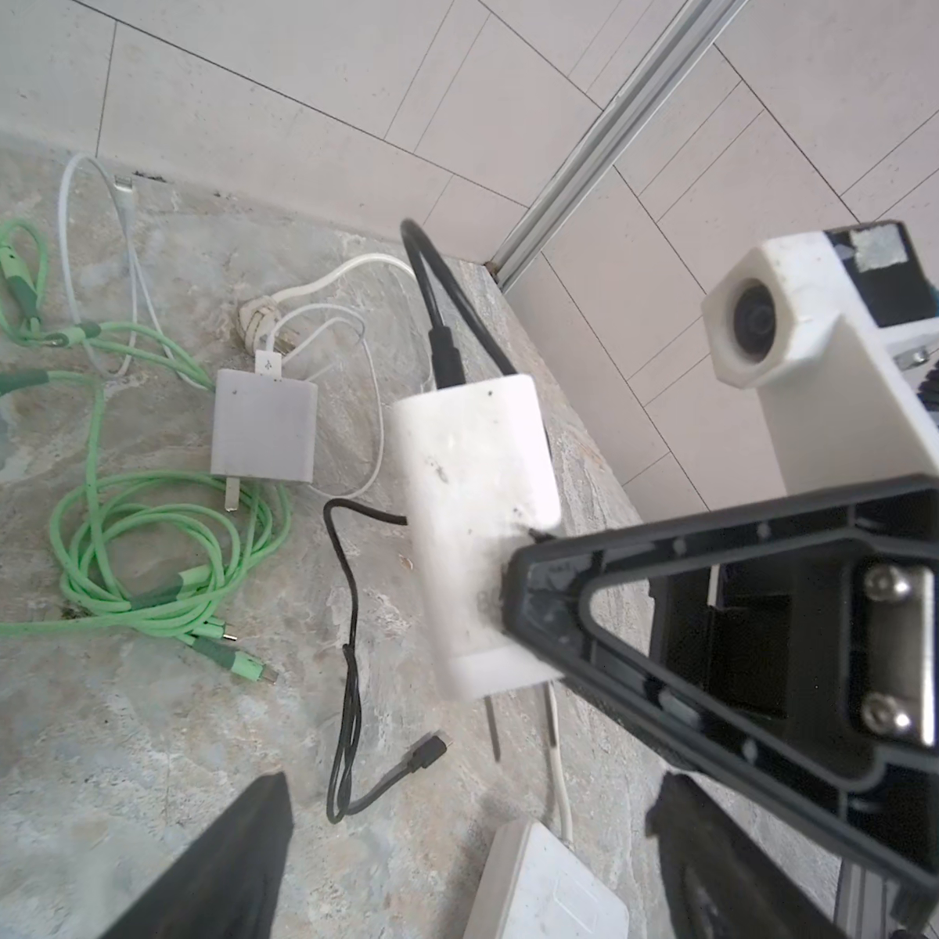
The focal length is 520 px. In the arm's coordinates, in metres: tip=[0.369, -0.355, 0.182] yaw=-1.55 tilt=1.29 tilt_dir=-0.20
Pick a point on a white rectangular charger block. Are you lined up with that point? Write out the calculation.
White rectangular charger block: at (469, 432)
Spot straight below the gripper: (190, 919)
Offset right in the picture: about -0.021 m, after correcting for the viewing angle (in raw pixels, the point is right of the landing spot)
Offset up in the picture: about 0.053 m
Picture right, in the arm's axes = (cos(yaw), sin(yaw)) = (cos(-1.55), sin(-1.55)) = (0.021, -1.000)
Picture up, in the arm's axes = (-sin(yaw), cos(yaw)) = (1.000, 0.021)
Move = offset right * picture right + offset up * picture up = -0.021 * (0.021, -1.000) + 0.053 * (1.000, 0.021) = (0.053, 0.022) m
New position = tip + move = (0.369, -0.355) + (0.053, 0.022) = (0.422, -0.333) m
Distance to move = sqrt(0.053^2 + 0.022^2) = 0.057 m
Lined up (within 0.02 m)? 0.057 >= 0.02, so no
